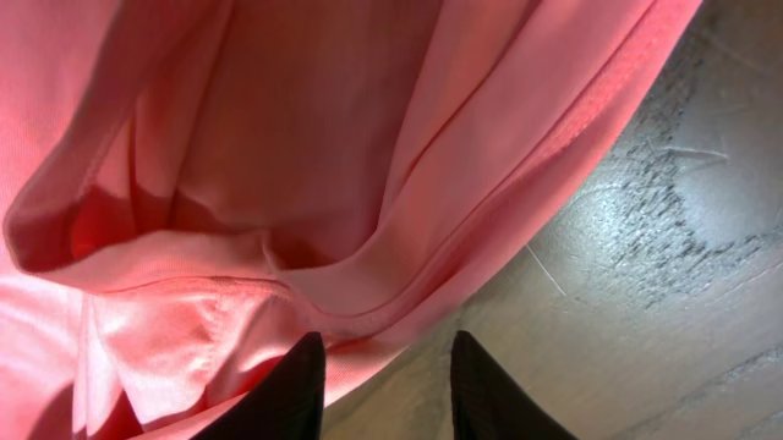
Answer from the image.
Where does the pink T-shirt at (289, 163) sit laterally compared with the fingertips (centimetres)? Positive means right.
-2.4
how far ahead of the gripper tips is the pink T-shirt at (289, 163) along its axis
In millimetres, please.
22
